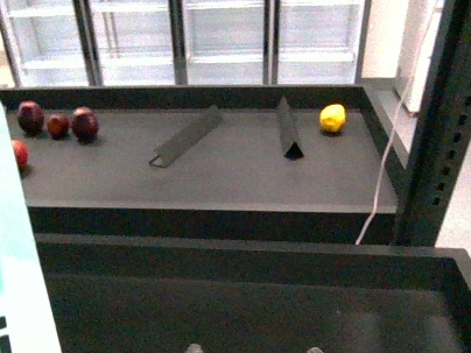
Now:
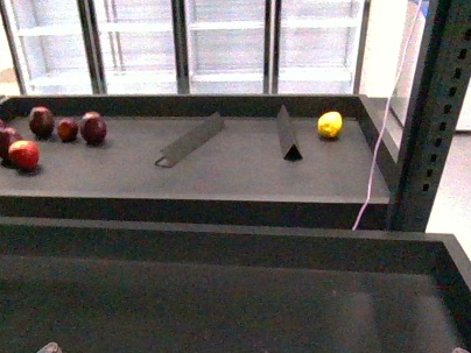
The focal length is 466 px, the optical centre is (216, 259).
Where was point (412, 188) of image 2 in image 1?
[422, 200]
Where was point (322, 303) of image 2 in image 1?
[326, 324]
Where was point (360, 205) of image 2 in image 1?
[367, 215]
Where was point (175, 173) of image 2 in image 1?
[170, 174]
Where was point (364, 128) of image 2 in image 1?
[368, 122]
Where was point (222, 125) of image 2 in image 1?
[219, 118]
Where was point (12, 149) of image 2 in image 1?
hidden
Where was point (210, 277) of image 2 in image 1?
[208, 295]
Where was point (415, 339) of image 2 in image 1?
out of view
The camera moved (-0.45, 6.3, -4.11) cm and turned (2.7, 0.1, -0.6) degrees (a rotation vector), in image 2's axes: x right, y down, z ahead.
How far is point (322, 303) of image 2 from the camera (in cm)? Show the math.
In image 1: (326, 324)
Lens distortion: small
With the camera's turn undone = (326, 324) rotated by (-2.7, -0.1, 0.6) degrees = (325, 348)
Parallax in y = 348 − 303 = 45 px
Pixels from centre = 348 − 259 = 89 px
Depth = (focal length × move down − pixels from centre × move ahead) / parallax = (466 × 6.3 − 89 × (-4.11)) / 45 = (2935.8 − (-365.79)) / 45 = 3301.59 / 45 = 73.4 cm
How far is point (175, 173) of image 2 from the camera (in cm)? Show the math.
In image 1: (170, 174)
Lens distortion: small
With the camera's turn undone = (170, 174) rotated by (-2.7, -0.1, 0.6) degrees = (170, 196)
Parallax in y = 196 − 173 = 23 px
Pixels from centre = 196 − 259 = -63 px
Depth = (focal length × move down − pixels from centre × move ahead) / parallax = (466 × 6.3 − (-63) × (-4.11)) / 23 = (2935.8 − 258.93) / 23 = 2676.87 / 23 = 116.4 cm
